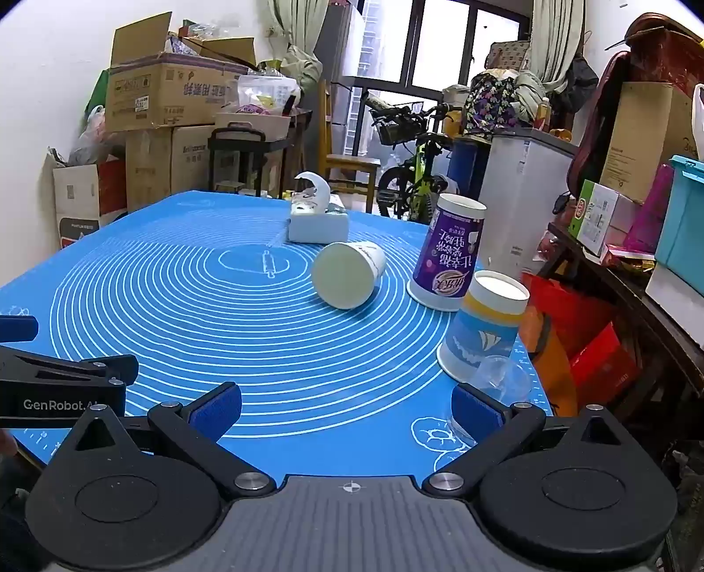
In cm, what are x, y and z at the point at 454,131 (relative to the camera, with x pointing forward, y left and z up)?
(209.4, -72.4, 111.0)

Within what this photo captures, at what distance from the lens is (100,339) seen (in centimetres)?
23.0

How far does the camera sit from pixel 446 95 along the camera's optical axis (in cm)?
237.4

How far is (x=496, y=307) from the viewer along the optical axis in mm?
233

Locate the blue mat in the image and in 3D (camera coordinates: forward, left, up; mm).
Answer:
[197,308], at (299, 152, -20)

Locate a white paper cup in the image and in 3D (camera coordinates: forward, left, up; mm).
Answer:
(348,274), at (321, 3, 12)

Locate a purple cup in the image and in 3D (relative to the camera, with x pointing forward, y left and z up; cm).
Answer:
[449,252], at (33.9, -10.3, 3.6)

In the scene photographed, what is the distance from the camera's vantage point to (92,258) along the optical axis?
359 mm

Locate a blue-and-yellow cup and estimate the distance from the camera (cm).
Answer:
[485,324], 23.9 cm

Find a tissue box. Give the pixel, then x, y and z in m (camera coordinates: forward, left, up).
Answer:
(318,220), at (0.471, 0.049, 0.096)

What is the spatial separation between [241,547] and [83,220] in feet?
4.255

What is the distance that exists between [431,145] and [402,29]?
7.731ft

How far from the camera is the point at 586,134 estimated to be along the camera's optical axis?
906 millimetres

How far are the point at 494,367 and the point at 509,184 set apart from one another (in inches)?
55.16

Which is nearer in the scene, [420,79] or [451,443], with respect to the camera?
[451,443]

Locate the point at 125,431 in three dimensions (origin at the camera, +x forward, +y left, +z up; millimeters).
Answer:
(61, 56, -34)

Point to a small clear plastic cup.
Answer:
[497, 378]

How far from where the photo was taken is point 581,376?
658mm

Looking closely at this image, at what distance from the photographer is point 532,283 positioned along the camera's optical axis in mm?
942

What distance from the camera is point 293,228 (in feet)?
1.549

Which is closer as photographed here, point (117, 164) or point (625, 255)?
point (625, 255)

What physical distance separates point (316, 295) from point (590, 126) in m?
1.193
